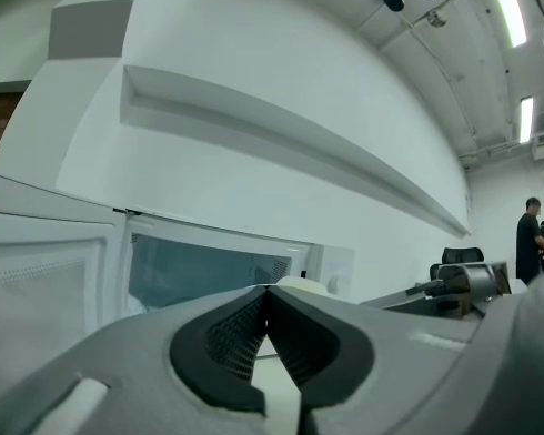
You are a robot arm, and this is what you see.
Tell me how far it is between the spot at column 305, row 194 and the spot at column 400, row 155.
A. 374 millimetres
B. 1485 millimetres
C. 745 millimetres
C. 745 millimetres

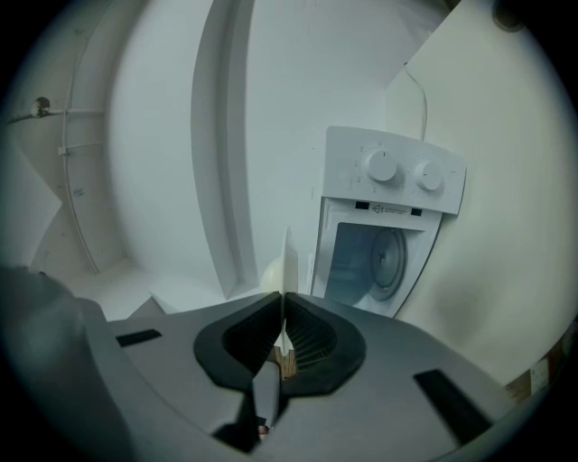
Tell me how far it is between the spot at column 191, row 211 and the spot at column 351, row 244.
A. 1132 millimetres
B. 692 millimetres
B. 692 millimetres

